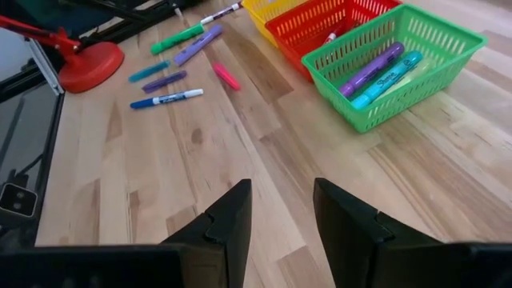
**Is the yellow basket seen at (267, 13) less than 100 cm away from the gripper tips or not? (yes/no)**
yes

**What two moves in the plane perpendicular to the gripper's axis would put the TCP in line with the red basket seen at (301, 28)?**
right 5.2 cm and up 8.3 cm

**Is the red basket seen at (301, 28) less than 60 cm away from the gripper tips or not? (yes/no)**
yes

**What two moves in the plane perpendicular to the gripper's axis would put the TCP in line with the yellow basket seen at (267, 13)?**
right 0.2 cm and up 11.4 cm

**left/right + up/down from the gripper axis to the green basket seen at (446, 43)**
right 19.6 cm and up 6.0 cm

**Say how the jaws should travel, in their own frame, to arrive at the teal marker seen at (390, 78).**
right 14.2 cm, up 2.1 cm and forward 21.6 cm

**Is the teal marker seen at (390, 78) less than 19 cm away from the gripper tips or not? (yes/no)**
no

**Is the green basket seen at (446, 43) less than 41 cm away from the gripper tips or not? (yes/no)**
yes

